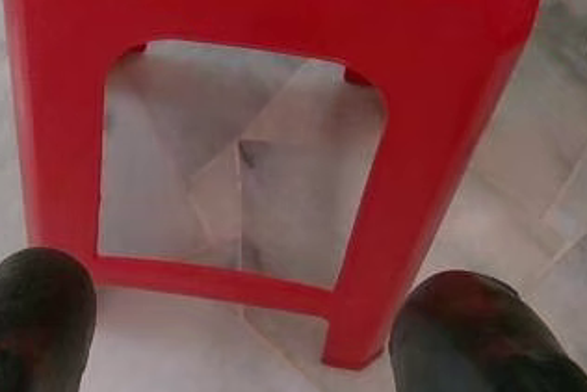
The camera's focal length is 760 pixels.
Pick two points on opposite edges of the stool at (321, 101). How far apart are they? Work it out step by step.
Physical span ≈ 28.0 cm
Opposite edges: (15, 101), (496, 101)
Span in the image = 496 - 15 = 481 px
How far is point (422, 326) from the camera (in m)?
0.097
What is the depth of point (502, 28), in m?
0.365
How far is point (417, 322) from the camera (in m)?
0.099
